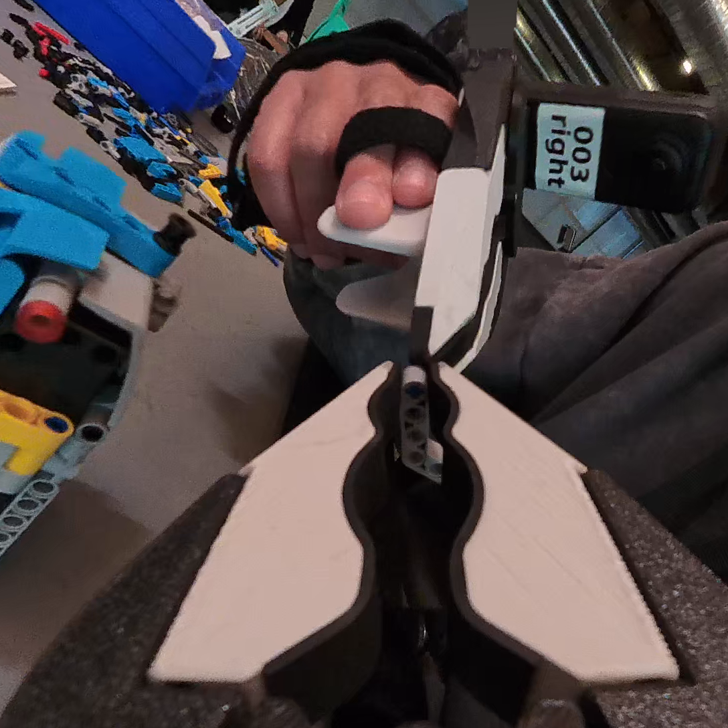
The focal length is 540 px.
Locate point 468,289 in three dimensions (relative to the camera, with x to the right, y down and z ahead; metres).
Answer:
(0.032, -0.020, 0.157)

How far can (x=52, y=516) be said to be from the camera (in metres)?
0.212

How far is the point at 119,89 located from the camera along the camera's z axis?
1.985 ft

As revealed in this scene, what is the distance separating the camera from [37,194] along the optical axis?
0.448 feet

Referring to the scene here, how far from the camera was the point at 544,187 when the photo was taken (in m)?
0.262

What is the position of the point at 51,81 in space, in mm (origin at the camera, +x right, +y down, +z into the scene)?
(-251, -227, 509)

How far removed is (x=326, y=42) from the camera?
9.90 inches

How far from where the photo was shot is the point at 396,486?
1.309ft

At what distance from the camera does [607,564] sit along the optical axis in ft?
0.232

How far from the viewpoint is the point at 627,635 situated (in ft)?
0.200

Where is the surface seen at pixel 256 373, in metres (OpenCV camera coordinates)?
(-0.073, 0.011, 0.406)

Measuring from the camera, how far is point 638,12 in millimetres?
4736
